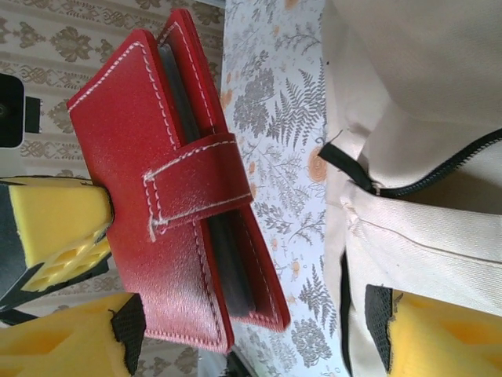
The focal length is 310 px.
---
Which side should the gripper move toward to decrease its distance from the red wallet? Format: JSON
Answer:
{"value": "left"}
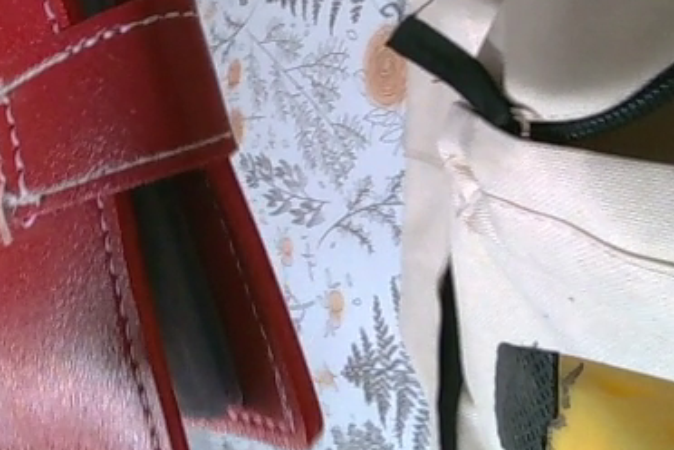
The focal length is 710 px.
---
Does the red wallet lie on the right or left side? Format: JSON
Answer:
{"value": "left"}
